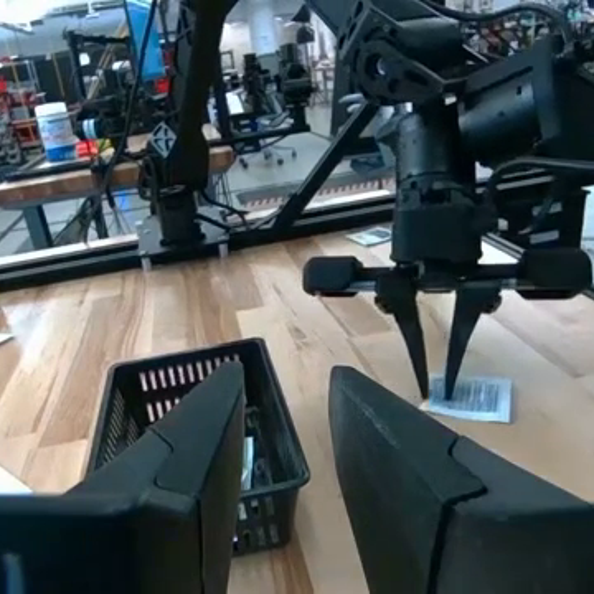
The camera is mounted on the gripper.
Is the black basket at [150, 381] on the left or right of the gripper as seen in the photo? Use a full sentence.
=> The black basket at [150, 381] lies to the gripper's left.
From the fingertips, how far forward (along the gripper axis) is the black basket at [150, 381] (millimeters)? Use a full sentence.
=> Looking down the gripper's axis, the fingertips are behind the black basket at [150, 381] by 246 mm.
